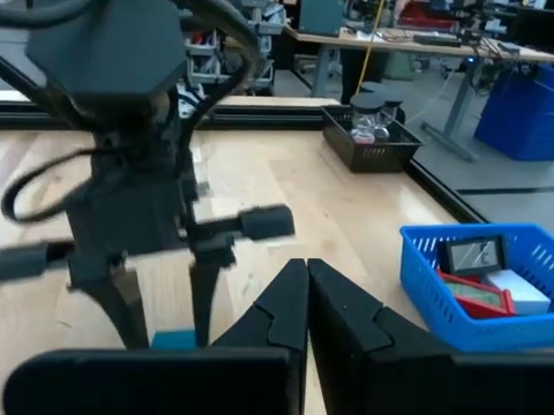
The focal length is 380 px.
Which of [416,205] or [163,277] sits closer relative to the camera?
[163,277]

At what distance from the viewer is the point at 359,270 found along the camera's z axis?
1.239 feet

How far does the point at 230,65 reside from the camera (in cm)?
217.0

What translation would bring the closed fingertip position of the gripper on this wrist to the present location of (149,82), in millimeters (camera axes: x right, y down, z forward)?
(-63, -73, 50)

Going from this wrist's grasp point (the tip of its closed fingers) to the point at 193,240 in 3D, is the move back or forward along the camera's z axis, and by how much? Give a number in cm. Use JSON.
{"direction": "forward", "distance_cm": 12.5}

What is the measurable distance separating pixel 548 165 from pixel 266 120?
311.2cm

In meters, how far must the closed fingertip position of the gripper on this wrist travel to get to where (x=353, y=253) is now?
0.301

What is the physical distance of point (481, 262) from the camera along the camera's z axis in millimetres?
349

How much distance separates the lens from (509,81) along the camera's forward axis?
285.8 centimetres

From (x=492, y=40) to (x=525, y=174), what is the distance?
3.225 feet

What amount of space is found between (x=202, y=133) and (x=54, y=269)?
1.378 ft

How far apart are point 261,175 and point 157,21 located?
1.181 feet

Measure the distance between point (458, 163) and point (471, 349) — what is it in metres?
2.770

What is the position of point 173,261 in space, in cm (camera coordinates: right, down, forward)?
(-9.9, 5.1, 35.4)

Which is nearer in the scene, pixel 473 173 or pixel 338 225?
pixel 338 225

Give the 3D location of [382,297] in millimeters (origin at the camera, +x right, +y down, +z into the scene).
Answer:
(98, 84, 349)

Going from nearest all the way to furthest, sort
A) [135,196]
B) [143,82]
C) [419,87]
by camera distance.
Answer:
[143,82] → [135,196] → [419,87]

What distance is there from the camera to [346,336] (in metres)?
0.066

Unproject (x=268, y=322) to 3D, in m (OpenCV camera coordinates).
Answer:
(-0.002, 0.020, 0.067)

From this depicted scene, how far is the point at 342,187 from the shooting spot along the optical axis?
1.684ft

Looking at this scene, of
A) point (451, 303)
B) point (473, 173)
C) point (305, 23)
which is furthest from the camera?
point (473, 173)

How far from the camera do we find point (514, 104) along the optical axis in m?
2.859

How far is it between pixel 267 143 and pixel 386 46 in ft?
6.158

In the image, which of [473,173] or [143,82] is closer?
[143,82]

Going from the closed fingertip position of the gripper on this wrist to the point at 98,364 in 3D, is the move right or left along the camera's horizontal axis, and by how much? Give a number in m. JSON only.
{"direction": "left", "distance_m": 0.025}

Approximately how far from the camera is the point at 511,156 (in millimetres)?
2951

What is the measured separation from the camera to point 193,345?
25.8 centimetres
